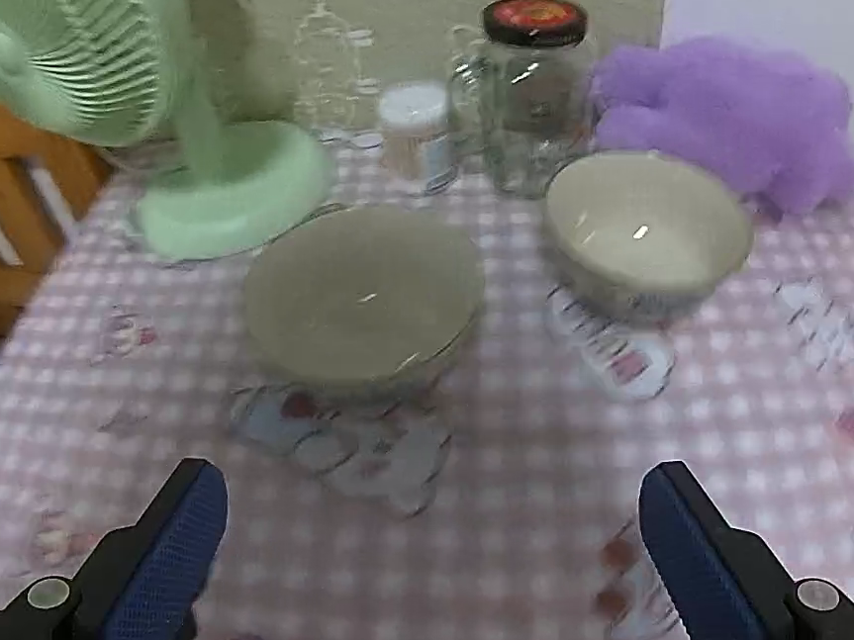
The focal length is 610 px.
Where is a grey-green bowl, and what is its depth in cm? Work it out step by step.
Position in the image: (365, 302)
Endpoints: (242, 301), (483, 301)
Size in pixels = 483 − 242 = 241 px
Real size ≈ 12.7 cm
Distance = focal length × real size ÷ size in pixels = 610 × 12.7 ÷ 241 = 32.1 cm
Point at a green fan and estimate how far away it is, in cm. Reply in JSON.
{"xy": [81, 35], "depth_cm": 25.8}
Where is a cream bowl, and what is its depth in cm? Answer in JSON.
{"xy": [647, 232], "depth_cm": 37.5}
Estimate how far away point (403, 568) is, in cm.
27.7
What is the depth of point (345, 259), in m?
0.351
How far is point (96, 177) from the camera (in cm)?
57.5
